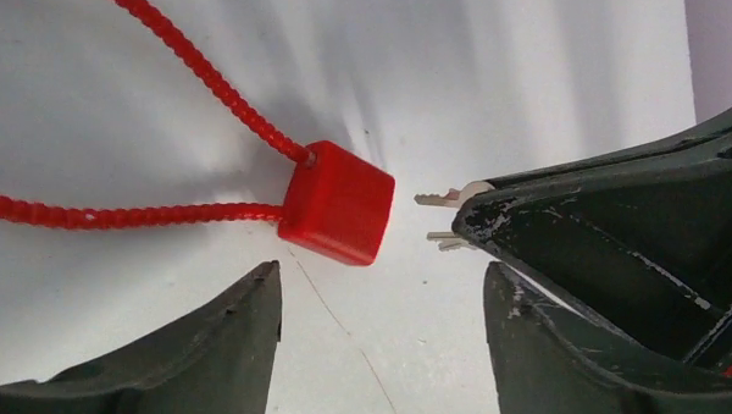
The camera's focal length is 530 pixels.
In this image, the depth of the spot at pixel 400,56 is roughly 21 centimeters.
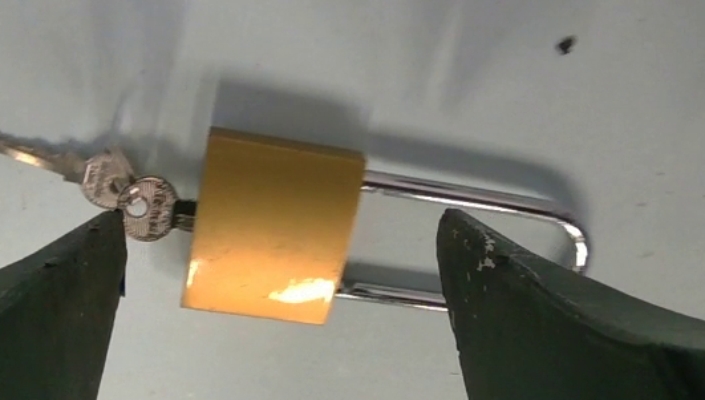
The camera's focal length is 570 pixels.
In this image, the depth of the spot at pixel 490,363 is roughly 12 centimeters.
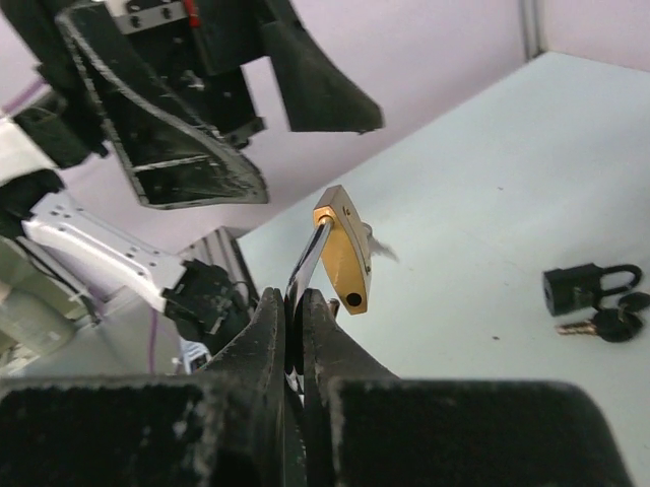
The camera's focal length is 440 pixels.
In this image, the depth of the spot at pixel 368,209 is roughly 74 centimeters.
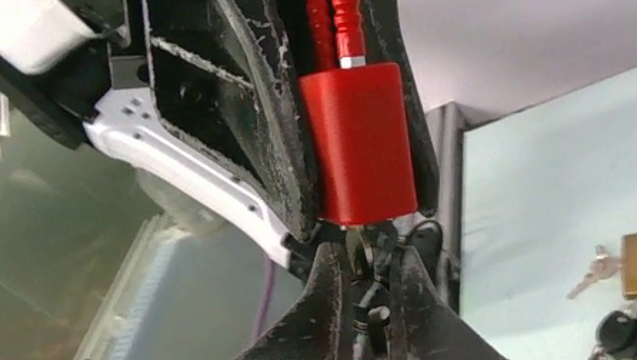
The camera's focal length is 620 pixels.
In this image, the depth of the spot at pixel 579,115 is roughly 61 centimeters.
